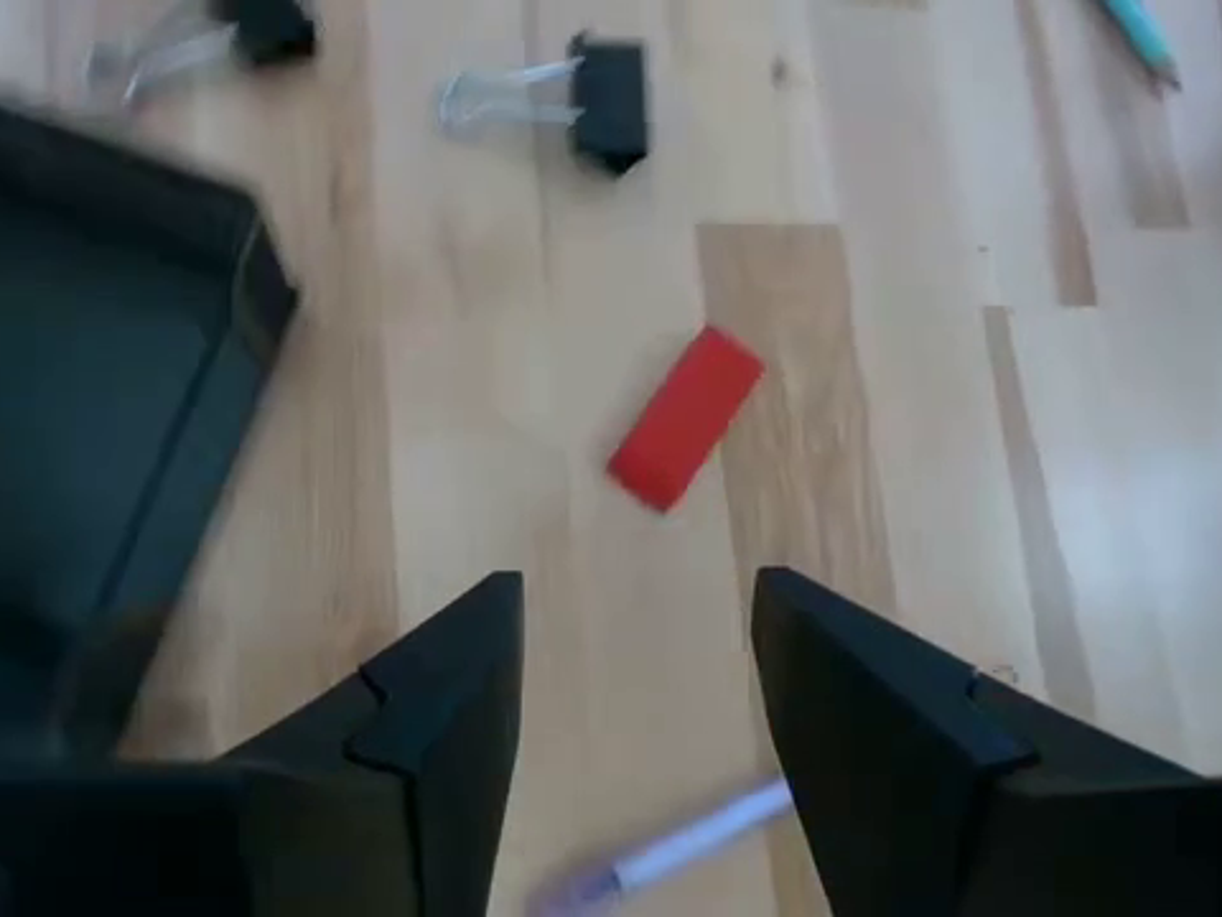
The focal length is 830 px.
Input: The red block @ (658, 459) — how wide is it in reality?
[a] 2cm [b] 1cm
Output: [a]
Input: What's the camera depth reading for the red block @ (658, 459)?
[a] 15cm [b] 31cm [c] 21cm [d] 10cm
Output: [c]
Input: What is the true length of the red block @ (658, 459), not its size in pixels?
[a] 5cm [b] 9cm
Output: [a]
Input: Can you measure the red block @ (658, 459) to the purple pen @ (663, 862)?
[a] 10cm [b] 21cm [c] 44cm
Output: [a]
